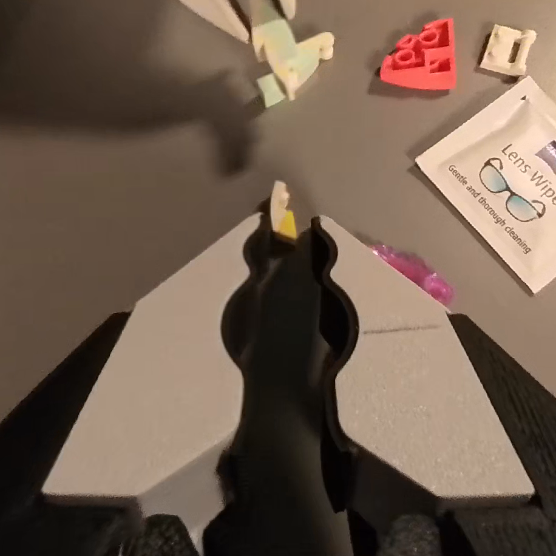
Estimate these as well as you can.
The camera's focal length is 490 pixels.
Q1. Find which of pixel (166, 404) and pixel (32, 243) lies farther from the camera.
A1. pixel (32, 243)

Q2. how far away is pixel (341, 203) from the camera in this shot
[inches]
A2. 6.2 in

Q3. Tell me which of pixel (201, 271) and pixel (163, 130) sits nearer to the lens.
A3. pixel (201, 271)

